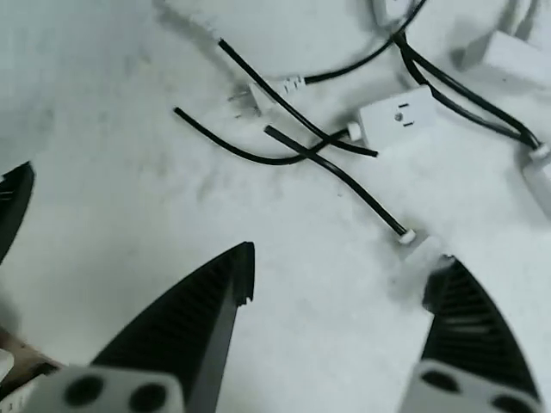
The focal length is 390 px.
the outlet at x=397, y=120 distance from lens: 24.6 cm
depth reading for the spot at x=64, y=84: 26.5 cm
the spot at x=180, y=299 observed depth: 10.4 cm
